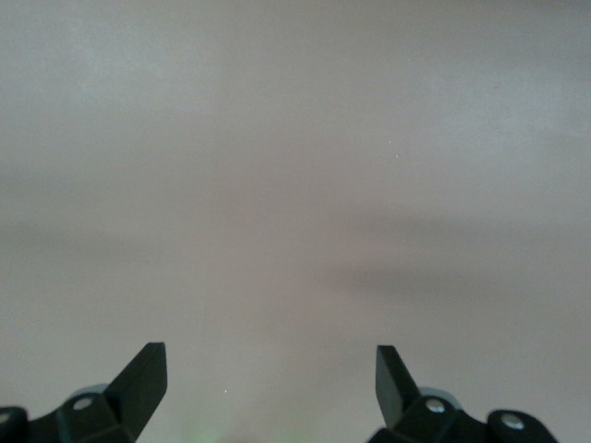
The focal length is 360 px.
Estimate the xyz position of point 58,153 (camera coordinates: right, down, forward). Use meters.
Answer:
(-0.335, -0.097, 0.496)

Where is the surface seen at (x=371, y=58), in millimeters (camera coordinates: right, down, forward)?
(99, -221, 478)

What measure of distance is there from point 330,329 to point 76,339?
16.02 inches

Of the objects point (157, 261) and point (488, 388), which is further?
point (488, 388)

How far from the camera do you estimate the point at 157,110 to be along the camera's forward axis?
486 mm

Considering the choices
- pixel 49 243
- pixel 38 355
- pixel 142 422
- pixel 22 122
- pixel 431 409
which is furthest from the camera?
pixel 38 355

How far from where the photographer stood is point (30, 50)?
46.3 cm

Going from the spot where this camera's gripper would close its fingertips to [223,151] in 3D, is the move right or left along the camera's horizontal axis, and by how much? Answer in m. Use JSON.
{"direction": "left", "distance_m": 0.094}

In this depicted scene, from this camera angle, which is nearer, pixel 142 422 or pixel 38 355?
pixel 142 422

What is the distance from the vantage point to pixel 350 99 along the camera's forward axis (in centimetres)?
49.0

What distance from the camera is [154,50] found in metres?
0.467

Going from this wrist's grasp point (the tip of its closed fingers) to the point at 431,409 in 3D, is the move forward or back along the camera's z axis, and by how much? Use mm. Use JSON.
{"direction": "back", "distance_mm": 61}

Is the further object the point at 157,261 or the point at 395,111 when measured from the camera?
the point at 157,261

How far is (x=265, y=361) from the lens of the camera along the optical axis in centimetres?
58.4

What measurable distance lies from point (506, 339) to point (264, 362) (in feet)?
1.310

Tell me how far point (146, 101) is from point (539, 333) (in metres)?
0.703

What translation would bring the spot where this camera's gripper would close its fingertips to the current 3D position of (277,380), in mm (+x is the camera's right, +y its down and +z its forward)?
(-23, 203, 428)

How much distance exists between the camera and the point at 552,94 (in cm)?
49.3

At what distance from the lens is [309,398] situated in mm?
602

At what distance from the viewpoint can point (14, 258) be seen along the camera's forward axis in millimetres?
532

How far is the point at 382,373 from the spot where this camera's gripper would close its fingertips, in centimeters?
5.1

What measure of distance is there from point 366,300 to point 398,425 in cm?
47.2

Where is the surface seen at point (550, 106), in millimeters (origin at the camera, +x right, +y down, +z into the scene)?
(355, -163, 497)

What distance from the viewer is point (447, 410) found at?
3.99 inches

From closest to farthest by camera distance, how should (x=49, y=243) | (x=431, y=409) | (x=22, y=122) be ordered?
1. (x=431, y=409)
2. (x=22, y=122)
3. (x=49, y=243)

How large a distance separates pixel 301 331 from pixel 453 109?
1.320ft

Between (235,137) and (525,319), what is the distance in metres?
0.540
